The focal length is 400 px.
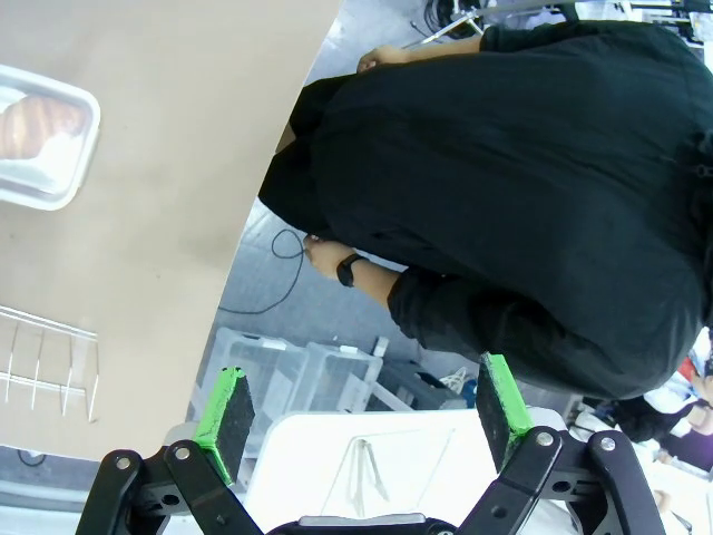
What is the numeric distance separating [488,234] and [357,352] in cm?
153.1

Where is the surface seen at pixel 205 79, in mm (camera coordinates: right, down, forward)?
(-194, -255, 459)

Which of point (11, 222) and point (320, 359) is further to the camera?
point (320, 359)

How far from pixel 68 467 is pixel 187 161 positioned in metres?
1.53

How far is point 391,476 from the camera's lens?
3.035 feet

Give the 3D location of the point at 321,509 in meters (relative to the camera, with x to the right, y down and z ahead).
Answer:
(-0.078, 0.527, 0.815)

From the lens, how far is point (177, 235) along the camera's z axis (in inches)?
19.53

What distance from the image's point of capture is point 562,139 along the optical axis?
35.2 cm

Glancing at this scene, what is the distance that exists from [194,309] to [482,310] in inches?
15.00

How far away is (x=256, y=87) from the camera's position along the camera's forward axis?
504 mm

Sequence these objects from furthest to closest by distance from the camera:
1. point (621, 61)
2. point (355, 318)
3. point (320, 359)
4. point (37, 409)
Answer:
1. point (355, 318)
2. point (320, 359)
3. point (37, 409)
4. point (621, 61)

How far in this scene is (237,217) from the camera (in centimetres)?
54.2

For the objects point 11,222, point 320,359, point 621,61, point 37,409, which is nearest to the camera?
point 621,61

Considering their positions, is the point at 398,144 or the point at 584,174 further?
the point at 398,144

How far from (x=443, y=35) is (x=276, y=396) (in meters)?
1.84

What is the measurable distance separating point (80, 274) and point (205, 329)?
7.71 inches

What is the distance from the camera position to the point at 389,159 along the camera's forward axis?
1.575 feet

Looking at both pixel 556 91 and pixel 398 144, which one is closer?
pixel 556 91

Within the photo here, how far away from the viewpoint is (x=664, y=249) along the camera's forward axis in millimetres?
307

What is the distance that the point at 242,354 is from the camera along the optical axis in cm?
153.5

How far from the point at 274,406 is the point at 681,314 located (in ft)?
5.24

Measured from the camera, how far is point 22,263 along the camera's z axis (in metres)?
0.37

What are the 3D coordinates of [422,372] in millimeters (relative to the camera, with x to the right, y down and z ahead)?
(375, 538, 2219)
